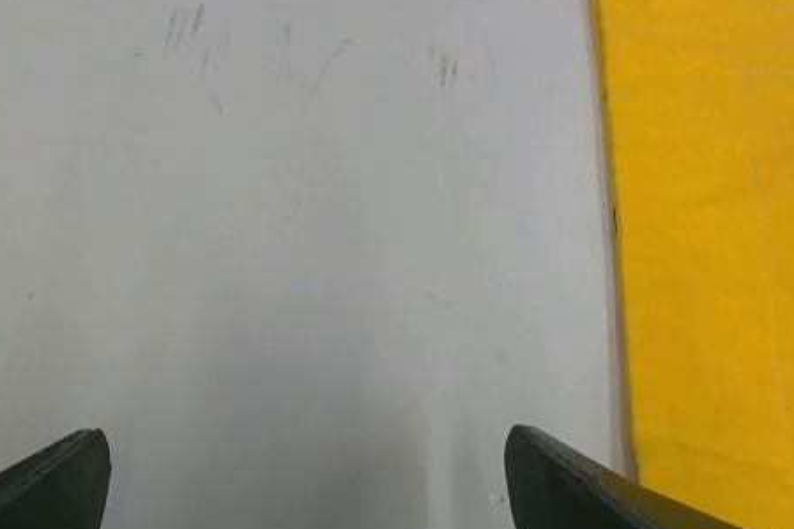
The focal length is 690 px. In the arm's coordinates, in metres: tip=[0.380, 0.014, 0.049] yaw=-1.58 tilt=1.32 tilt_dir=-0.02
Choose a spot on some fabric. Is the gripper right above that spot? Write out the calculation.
Fabric: at (727, 78)
Where the gripper would land: (299, 487)
Offset right in the image ≈ 0.146 m
Offset up in the image ≈ 0.140 m
Image right, in the arm's axes = (cos(yaw), sin(yaw)) = (cos(-1.58), sin(-1.58)) = (-0.009, -1.000)
Image up, in the arm's axes = (-sin(yaw), cos(yaw)) = (1.000, -0.009)
Move = offset right * image right + offset up * image up = 0.146 * (-0.009, -1.000) + 0.140 * (1.000, -0.009) = (0.139, -0.147) m
New position = tip + move = (0.380, 0.014) + (0.139, -0.147) = (0.519, -0.133) m
Distance to move = sqrt(0.139^2 + (-0.147)^2) = 0.202 m
Lined up (within 0.02 m)? 0.202 >= 0.02, so no
